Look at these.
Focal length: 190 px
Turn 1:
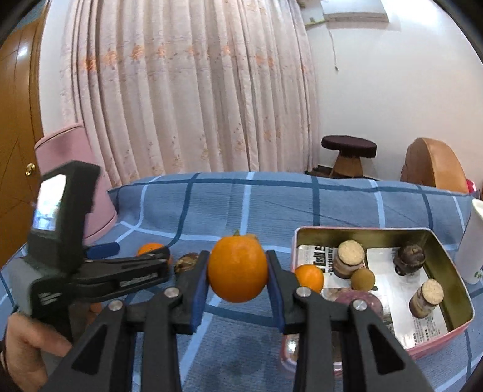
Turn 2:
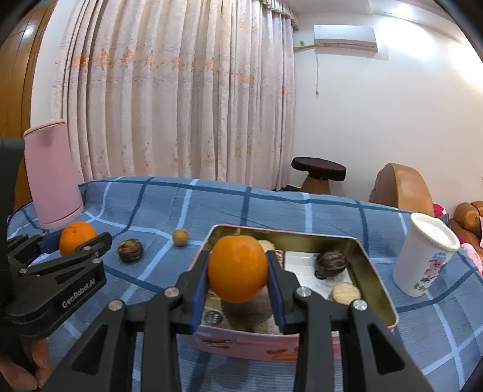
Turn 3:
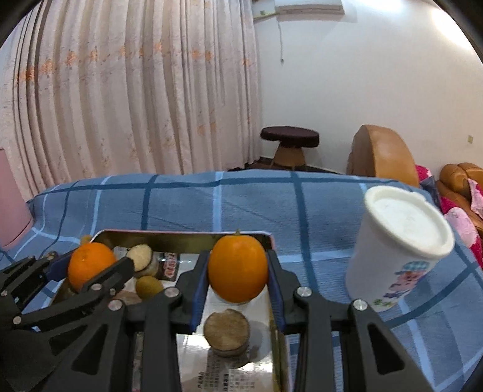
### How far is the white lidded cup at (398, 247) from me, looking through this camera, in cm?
9.3 centimetres

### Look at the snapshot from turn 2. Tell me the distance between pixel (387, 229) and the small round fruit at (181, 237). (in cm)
34.8 centimetres

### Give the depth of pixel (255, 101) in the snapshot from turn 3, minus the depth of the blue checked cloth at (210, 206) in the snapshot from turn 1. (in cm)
182.8 centimetres

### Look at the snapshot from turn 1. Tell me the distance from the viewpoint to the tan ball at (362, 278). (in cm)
15.2 centimetres

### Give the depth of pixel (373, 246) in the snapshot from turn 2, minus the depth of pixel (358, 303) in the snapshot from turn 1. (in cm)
19.5 centimetres

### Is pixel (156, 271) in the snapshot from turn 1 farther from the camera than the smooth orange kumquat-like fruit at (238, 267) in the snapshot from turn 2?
Yes

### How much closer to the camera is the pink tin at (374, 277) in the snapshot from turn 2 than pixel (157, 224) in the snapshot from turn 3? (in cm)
7.9 centimetres

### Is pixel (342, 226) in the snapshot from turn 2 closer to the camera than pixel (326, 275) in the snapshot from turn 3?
No

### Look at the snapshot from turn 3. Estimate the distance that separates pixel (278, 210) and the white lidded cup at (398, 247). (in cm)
14.9 centimetres

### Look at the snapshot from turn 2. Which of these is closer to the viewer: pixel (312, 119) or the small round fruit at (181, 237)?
The small round fruit at (181, 237)

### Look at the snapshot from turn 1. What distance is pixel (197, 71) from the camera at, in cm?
102.7 centimetres

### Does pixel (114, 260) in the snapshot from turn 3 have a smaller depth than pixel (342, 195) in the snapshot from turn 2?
Yes

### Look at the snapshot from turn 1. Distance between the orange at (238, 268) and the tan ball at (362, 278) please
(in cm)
14.6 centimetres

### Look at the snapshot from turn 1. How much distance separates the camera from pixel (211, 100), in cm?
114.1 centimetres

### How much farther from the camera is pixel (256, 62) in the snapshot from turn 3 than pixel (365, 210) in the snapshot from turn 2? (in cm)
161.4 centimetres

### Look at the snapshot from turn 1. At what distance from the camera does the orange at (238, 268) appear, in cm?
9.3 centimetres

